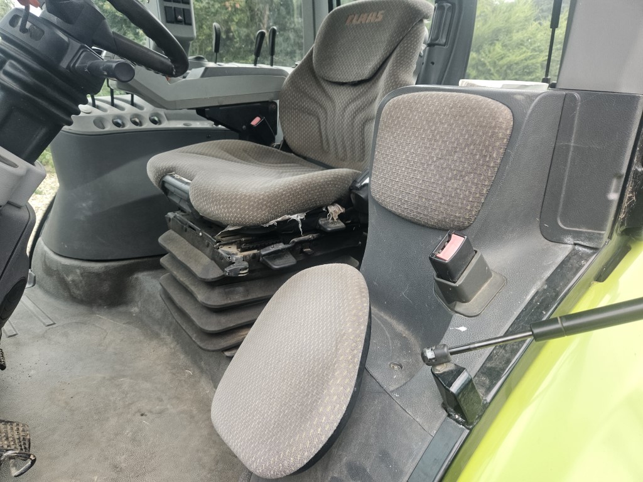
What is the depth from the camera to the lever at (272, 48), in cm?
167.0
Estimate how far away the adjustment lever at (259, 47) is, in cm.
165.0
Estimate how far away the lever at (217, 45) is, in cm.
157.0
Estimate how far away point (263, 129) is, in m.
1.442
